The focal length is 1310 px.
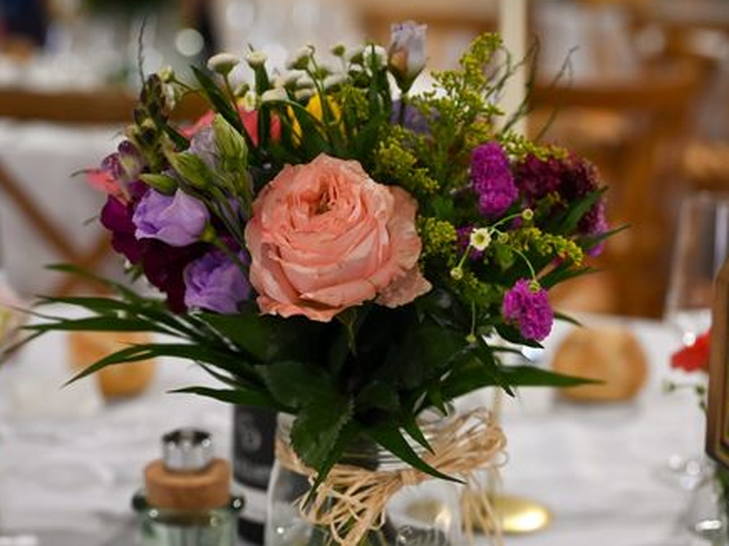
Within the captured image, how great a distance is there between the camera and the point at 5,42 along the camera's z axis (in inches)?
178

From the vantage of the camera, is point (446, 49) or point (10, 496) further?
point (446, 49)

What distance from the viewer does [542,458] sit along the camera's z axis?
1240 mm

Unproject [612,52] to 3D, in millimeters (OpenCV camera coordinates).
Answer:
(914, -812, 4851)

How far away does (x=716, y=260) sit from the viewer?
3.82ft

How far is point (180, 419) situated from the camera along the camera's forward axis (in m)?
1.30

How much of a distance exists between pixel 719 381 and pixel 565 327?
98 cm

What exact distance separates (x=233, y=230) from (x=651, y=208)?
2.21 metres

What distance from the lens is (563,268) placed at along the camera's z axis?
763 millimetres

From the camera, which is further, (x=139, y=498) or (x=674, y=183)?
(x=674, y=183)

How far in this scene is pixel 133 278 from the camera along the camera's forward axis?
2.68ft

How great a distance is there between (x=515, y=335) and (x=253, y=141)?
0.19 meters

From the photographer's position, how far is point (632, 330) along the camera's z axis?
5.34 feet

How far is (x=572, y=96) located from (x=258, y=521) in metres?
1.49

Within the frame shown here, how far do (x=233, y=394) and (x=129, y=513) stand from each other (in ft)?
1.24

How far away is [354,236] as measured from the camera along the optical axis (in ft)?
2.16

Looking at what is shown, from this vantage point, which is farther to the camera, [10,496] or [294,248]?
[10,496]

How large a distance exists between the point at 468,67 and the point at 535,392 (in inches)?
25.9

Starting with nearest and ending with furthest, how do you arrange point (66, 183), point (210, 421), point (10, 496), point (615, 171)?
1. point (10, 496)
2. point (210, 421)
3. point (66, 183)
4. point (615, 171)

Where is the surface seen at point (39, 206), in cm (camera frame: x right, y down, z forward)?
(-64, -13, 258)

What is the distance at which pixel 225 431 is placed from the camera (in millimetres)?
1300

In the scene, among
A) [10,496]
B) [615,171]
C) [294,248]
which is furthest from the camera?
[615,171]

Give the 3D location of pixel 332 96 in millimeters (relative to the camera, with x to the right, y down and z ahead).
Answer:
(-18, -101, 753)
